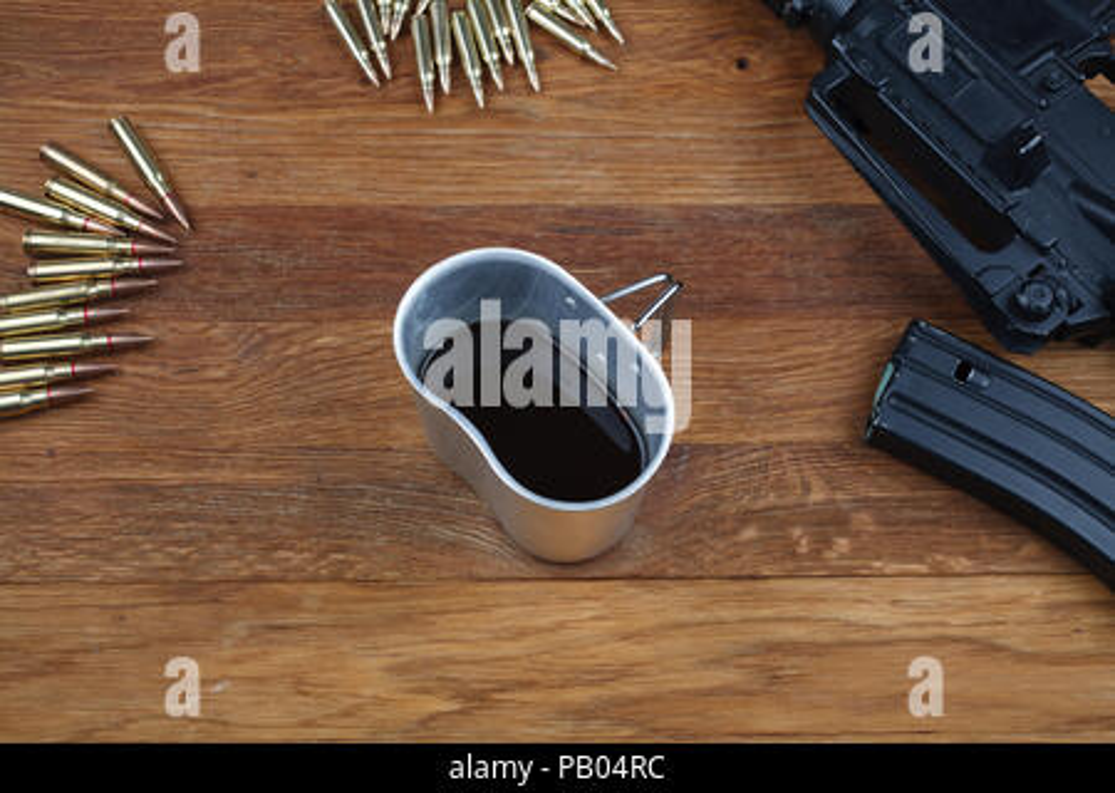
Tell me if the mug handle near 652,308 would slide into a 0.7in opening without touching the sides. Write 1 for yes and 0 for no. 0
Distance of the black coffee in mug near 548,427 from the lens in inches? From the look of it, the black coffee in mug near 548,427 is 22.4in from the camera.
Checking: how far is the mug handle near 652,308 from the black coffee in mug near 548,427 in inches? A string stretched from the mug handle near 652,308 to the black coffee in mug near 548,427 would measure 2.2in.
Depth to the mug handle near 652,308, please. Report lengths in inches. Looking through the camera, the mug handle near 652,308 is about 23.0in away.
